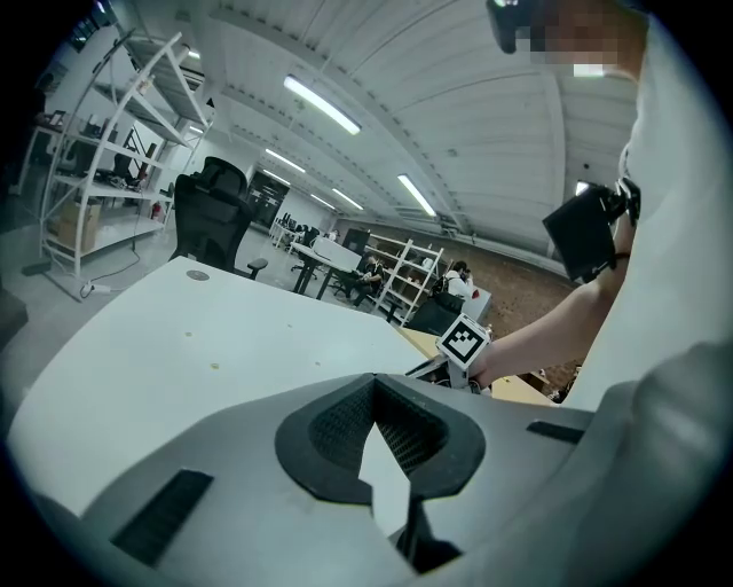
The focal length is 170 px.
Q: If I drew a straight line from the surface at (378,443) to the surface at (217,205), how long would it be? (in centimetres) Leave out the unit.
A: 102.8
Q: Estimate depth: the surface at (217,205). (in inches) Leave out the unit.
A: 23.6
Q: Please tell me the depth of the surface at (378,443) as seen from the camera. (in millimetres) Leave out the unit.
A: 197
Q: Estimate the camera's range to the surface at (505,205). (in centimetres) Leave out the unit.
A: 231.4
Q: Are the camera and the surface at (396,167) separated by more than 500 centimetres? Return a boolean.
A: False
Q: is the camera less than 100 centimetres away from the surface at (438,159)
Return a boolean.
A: False
